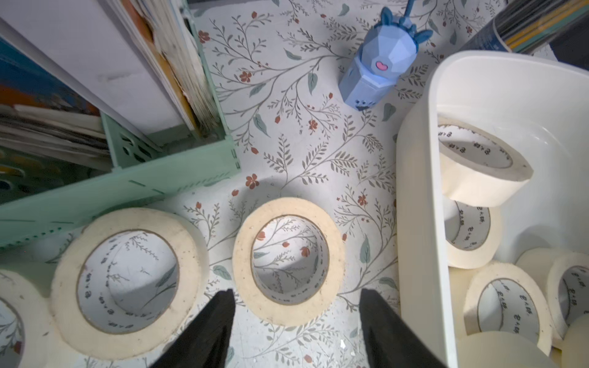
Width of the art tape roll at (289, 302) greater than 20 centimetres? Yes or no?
no
